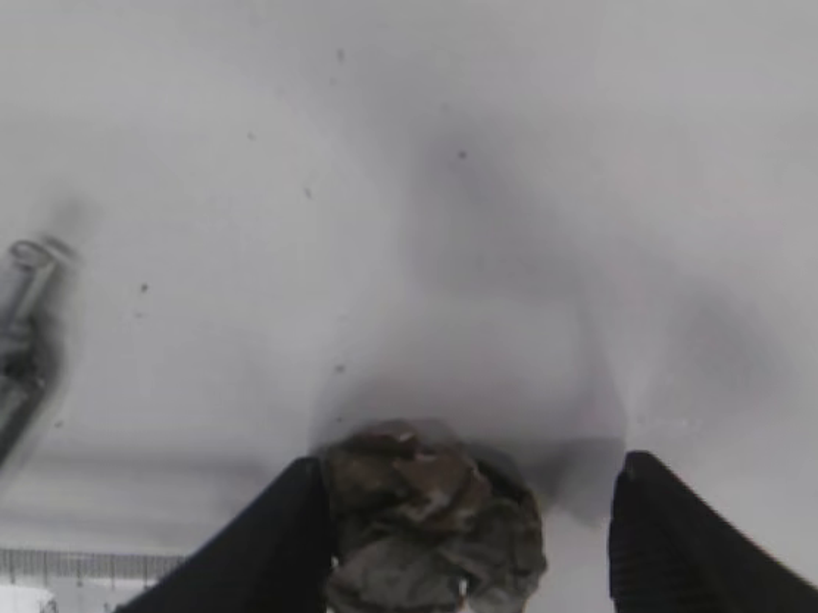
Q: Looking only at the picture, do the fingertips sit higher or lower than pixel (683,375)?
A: lower
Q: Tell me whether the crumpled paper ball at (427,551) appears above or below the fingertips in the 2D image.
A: below
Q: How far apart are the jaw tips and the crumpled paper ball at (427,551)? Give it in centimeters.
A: 1.7
